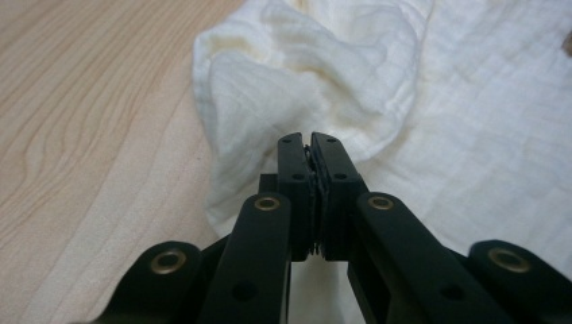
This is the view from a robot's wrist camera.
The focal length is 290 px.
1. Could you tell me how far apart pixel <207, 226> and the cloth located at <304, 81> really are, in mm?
Estimated: 70 mm.
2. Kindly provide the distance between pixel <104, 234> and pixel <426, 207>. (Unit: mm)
Just about 131 mm.
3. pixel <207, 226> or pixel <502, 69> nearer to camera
Pixel <207, 226>, it seems.
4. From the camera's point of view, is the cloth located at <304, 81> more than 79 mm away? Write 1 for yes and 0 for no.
1
